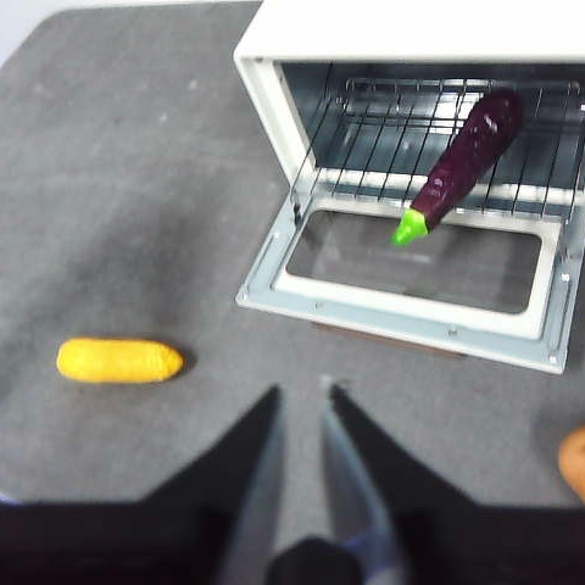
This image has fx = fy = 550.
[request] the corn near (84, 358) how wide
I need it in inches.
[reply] About 1.6 inches
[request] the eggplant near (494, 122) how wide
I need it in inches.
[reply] About 1.4 inches
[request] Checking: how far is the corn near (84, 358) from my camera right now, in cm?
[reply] About 53.4 centimetres
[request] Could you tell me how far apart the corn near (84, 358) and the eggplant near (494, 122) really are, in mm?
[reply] About 428 millimetres
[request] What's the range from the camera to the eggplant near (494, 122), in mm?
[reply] About 445 millimetres
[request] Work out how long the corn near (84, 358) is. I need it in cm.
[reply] About 13.0 centimetres
